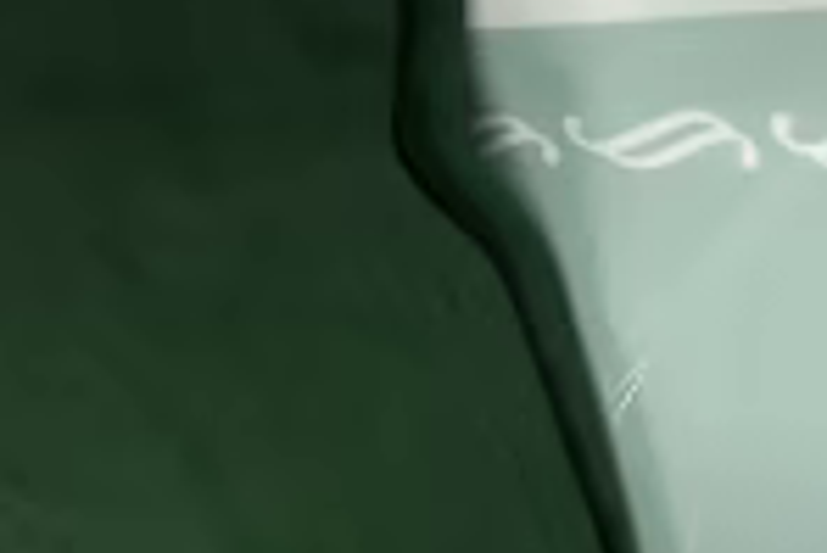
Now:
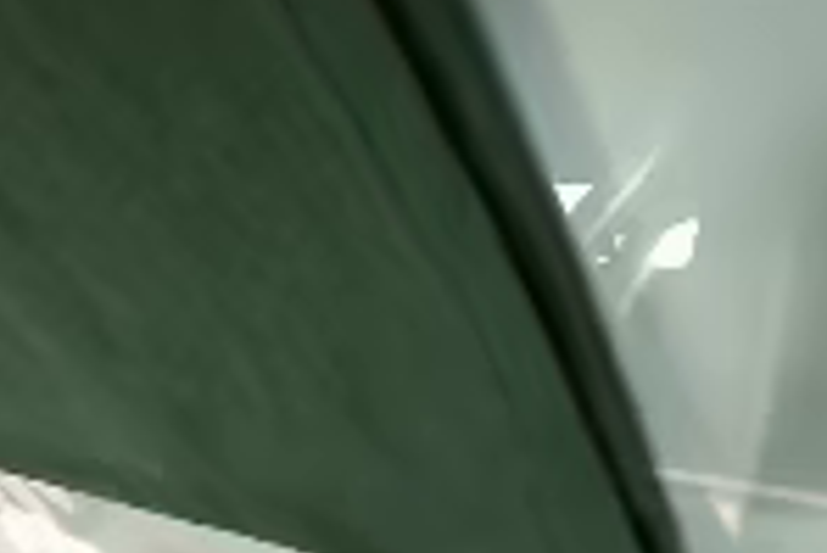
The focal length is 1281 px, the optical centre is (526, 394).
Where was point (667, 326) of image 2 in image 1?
out of view
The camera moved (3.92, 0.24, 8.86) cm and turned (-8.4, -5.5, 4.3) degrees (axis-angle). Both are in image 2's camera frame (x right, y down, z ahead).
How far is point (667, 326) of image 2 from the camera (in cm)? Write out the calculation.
Match in image 1: out of view, so can't triangulate
Depth by eye: about 15.5 cm
